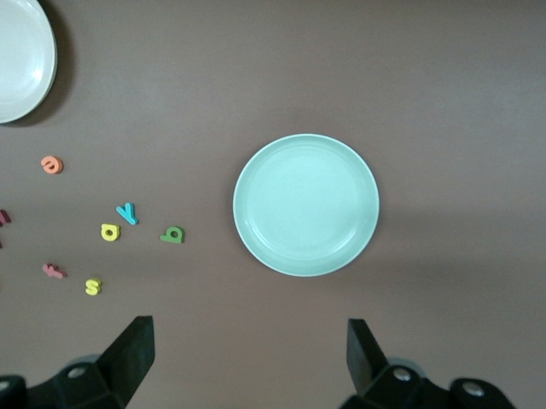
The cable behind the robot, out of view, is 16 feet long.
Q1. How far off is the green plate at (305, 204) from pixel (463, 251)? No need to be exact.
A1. 239 mm.

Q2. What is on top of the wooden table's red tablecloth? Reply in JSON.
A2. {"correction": "There is no red tablecloth; the plates and letters sit on a bare grey-brown surface."}

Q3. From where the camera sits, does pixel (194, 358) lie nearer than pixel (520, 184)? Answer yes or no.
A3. No.

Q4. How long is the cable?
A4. 16 feet

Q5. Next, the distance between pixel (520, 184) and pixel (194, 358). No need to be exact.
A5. 553 mm.

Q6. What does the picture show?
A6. A grey-brown surface holds a pale green plate, part of a white plate and several small colourful letters, with two black gripper fingers at the bottom edge.

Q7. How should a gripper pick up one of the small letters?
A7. Pinch it gently by its opposite sides, coming straight down from above.

